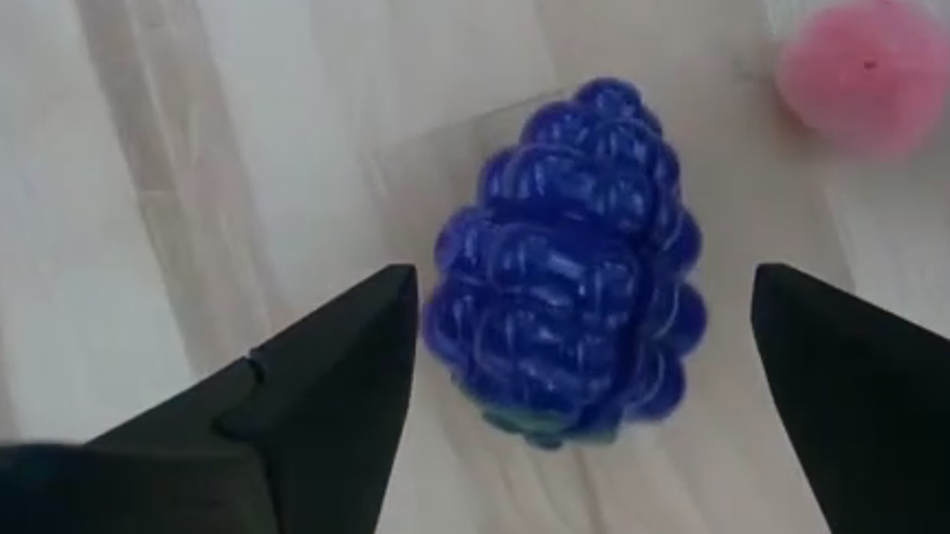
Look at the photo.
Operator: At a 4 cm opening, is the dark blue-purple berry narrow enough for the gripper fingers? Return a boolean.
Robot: False
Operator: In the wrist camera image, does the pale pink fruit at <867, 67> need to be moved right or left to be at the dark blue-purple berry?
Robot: Left.
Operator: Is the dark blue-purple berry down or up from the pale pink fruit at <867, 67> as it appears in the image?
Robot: Down.
